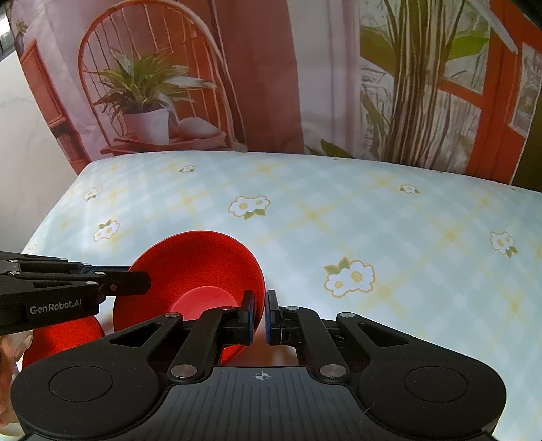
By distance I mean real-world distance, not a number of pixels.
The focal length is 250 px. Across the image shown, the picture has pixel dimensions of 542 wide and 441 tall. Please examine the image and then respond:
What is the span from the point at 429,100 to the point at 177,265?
37.9cm

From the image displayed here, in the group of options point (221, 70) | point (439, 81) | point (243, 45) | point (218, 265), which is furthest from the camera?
point (221, 70)

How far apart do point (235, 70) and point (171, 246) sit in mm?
314

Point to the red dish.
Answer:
[64,336]

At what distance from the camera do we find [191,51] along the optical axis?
0.327 m

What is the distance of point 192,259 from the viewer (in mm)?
199

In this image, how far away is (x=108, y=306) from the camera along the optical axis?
0.228 meters

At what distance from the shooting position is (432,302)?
179 mm

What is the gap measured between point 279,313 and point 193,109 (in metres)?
0.442

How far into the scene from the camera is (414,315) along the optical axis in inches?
6.98

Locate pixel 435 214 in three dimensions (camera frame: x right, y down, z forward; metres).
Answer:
(0.199, -0.026, 0.240)

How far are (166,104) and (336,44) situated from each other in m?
0.334

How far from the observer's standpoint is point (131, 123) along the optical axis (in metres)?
0.495

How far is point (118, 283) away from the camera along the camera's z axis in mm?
150

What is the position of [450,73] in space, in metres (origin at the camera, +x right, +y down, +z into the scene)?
(0.255, -0.222, 0.215)

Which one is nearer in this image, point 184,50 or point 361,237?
point 361,237

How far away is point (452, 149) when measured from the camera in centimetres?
29.3

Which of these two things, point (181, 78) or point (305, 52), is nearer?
point (305, 52)
